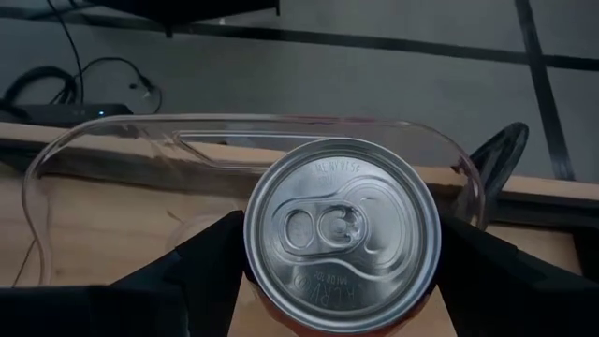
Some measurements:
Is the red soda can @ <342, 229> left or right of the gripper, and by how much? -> right by 0.1 cm
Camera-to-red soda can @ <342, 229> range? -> 8.8 cm
